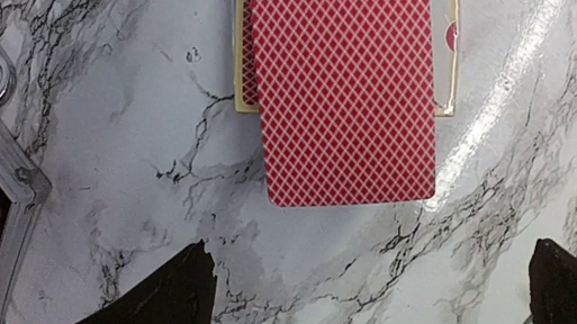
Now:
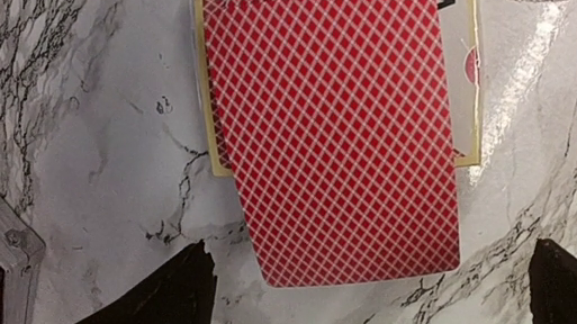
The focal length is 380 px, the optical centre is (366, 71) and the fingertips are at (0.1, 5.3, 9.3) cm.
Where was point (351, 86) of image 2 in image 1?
[356, 44]
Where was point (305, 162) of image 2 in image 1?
[314, 101]
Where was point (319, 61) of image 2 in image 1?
[334, 23]
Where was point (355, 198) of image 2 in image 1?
[351, 134]
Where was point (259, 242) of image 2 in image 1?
[272, 162]
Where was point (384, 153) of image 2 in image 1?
[375, 98]
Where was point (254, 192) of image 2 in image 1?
[270, 124]
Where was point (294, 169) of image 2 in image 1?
[305, 106]
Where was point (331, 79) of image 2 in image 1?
[341, 38]
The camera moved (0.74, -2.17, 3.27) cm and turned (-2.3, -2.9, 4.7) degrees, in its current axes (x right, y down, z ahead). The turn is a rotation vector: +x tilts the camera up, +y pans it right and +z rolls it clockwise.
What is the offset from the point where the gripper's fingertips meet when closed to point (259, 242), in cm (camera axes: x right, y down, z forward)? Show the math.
Same point in image 1: (272, 162)
Lens distortion: too large to triangulate
Depth ≈ 10.5 cm
Right of the camera ≈ -3.3 cm
Down from the camera ≈ 5.2 cm
Offset = (right, down, depth) - fingertips = (-3.3, 5.2, 10.5) - (0.1, 5.3, 9.3) = (-3.4, -0.1, 1.2) cm
Would closing now pinch that exact spot? maybe
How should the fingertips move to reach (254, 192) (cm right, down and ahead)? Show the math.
Same point in image 1: (270, 124)
Lens distortion: too large to triangulate
Depth ≈ 10.3 cm
Right of the camera ≈ -3.2 cm
Down from the camera ≈ 3.5 cm
Offset = (right, down, depth) - fingertips = (-3.2, 3.5, 10.3) - (0.1, 5.3, 9.3) = (-3.3, -1.8, 1.0) cm
Would closing now pinch that exact spot? no
